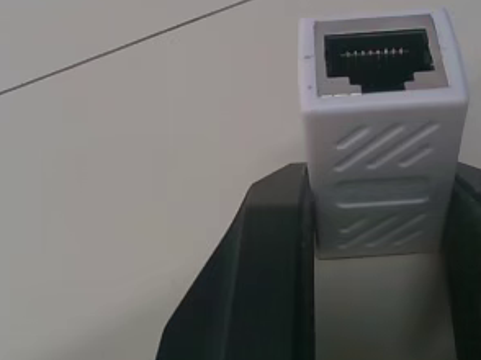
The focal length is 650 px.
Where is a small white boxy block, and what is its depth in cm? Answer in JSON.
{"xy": [383, 97], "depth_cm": 7.9}
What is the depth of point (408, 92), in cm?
7.9
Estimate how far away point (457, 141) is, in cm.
8.2
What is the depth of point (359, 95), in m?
0.079
